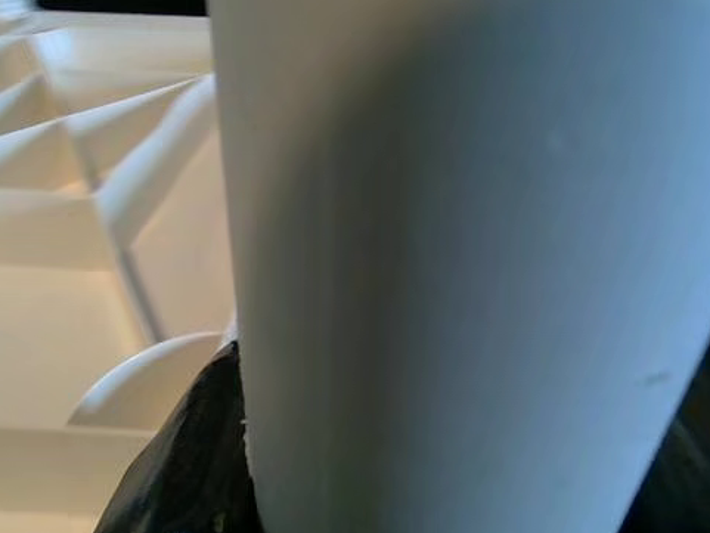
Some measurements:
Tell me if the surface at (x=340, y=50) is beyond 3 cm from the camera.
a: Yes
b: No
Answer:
a: Yes
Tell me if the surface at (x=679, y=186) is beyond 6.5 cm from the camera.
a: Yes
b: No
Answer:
b: No
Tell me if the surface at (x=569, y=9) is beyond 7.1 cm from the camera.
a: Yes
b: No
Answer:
b: No
